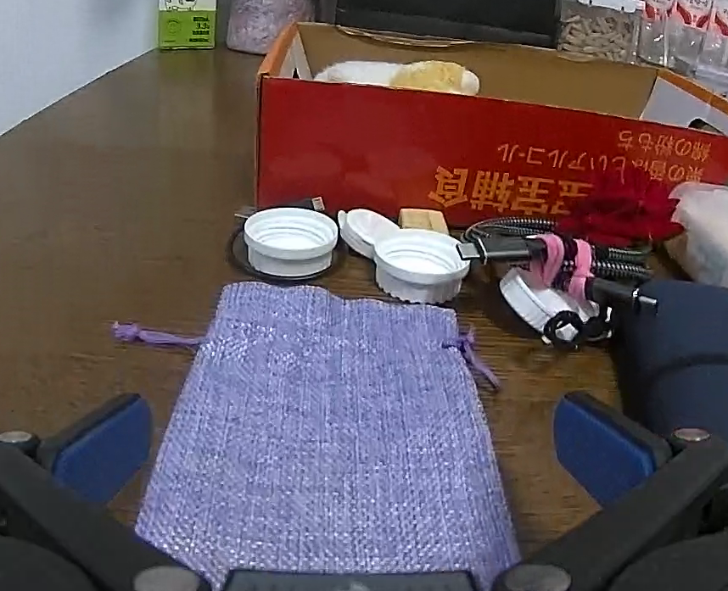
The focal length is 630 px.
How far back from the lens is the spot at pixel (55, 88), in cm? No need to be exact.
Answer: 83 cm.
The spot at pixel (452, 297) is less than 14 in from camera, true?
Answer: Yep.
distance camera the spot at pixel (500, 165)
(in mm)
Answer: 301 mm.
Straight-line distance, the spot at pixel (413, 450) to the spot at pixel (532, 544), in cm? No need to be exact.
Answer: 4 cm.
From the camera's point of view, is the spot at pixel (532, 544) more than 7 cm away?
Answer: Yep.
